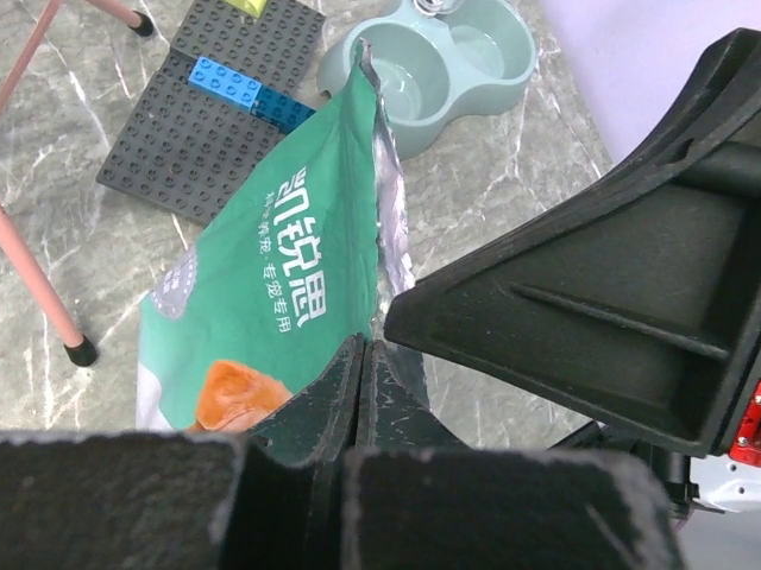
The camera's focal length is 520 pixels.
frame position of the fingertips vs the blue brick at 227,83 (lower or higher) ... lower
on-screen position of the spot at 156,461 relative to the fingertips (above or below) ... below
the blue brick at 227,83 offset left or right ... 15.8 cm left
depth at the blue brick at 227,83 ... 50.7 cm
